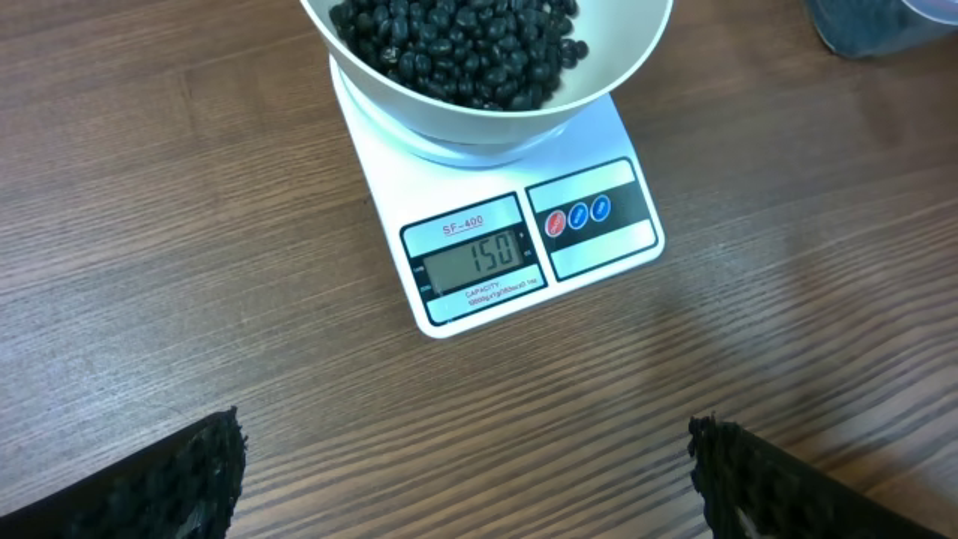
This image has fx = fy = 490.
gripper to the white bowl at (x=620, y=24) move?? left right up down fwd back
In mm, please. A rough figure will do. Don't use digits. -> right by seventy millimetres, up by seventy-six millimetres, forward by two hundred one millimetres
How far do I need to slide sideways to line up with the scale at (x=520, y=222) in mm? A rough figure will do. Don't use digits. -> right by twenty-two millimetres
